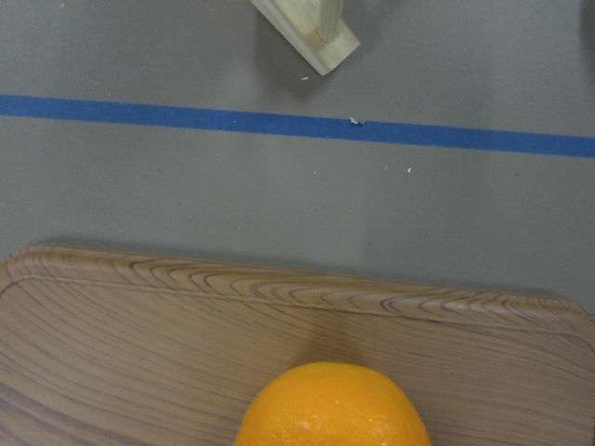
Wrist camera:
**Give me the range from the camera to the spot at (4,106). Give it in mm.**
211 mm

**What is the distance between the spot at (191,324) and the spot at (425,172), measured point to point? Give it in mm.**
133 mm

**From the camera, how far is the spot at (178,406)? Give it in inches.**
7.7 in

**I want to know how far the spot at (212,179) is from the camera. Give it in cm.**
21.2 cm

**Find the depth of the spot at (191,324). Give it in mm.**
196 mm

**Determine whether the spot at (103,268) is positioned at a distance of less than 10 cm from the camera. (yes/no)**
No

